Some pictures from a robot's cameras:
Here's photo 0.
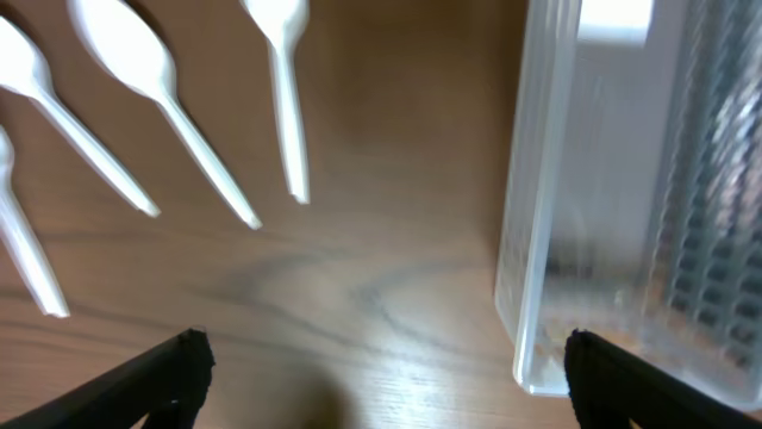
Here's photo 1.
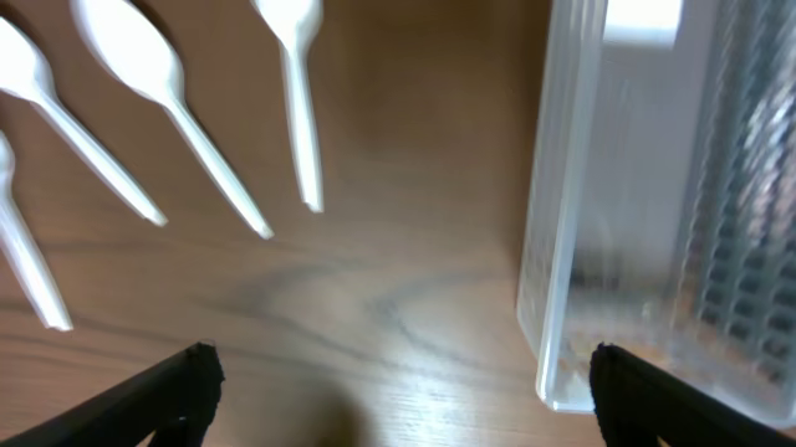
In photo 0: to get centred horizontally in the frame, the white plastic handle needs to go right.
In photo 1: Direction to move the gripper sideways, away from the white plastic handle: right.
